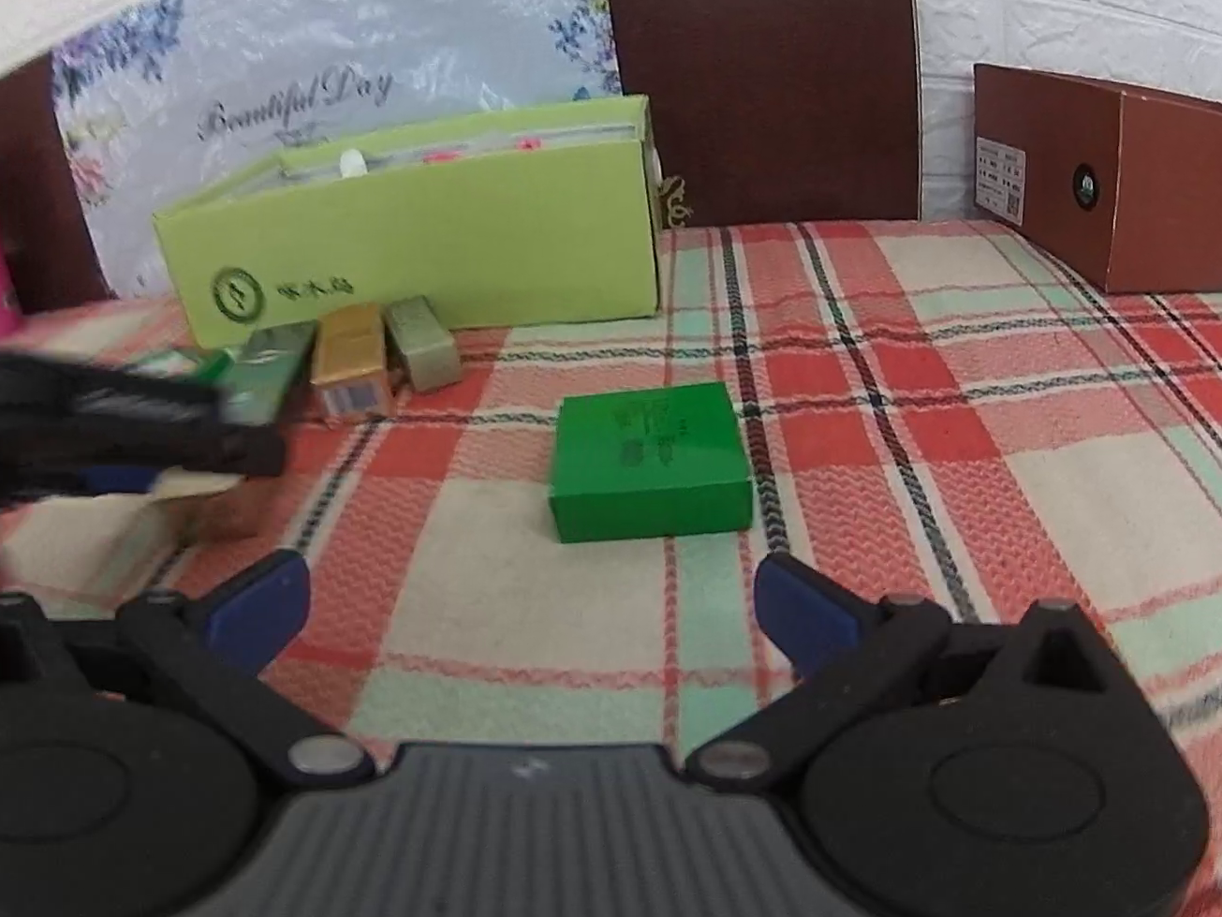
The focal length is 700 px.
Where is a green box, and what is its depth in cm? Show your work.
Pixel: (655, 461)
Edge pixels: (552, 473), (746, 454)
Apparent size = √((746 − 552)² + (473 − 454)²) = 195 px
Real size ≈ 6.0 cm
Distance from the camera = focal length × real size ÷ apparent size = 700 × 6.0 ÷ 195 = 21.5 cm
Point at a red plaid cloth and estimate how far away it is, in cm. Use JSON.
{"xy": [977, 432], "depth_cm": 22.1}
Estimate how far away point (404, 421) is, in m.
0.288
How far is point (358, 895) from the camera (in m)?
0.039
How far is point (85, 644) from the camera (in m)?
0.072
